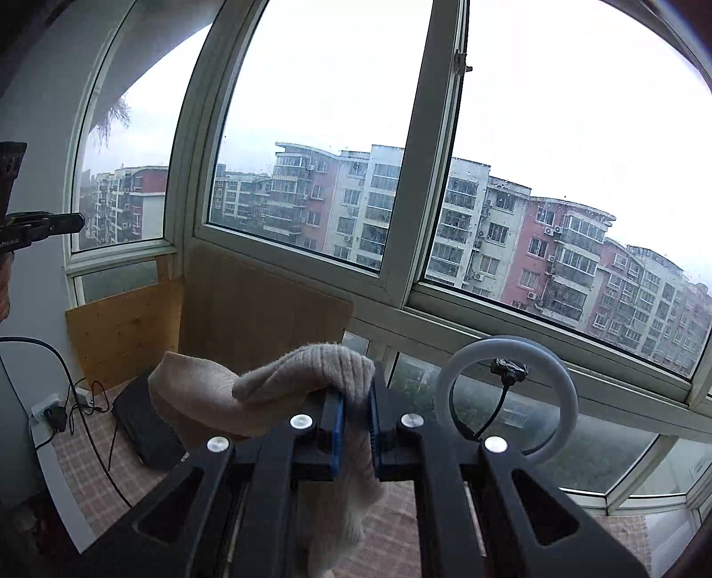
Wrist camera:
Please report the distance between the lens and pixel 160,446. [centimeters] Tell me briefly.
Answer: Looking through the camera, pixel 160,446 is about 42 centimeters away.
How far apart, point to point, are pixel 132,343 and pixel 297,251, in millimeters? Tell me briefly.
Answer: The 3D distance between pixel 132,343 and pixel 297,251 comes to 570 millimeters.
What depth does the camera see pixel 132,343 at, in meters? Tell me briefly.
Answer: Pixel 132,343 lies at roughly 0.60 meters from the camera.
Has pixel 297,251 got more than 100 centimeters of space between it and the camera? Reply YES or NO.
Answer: NO
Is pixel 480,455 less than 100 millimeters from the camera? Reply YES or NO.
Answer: YES
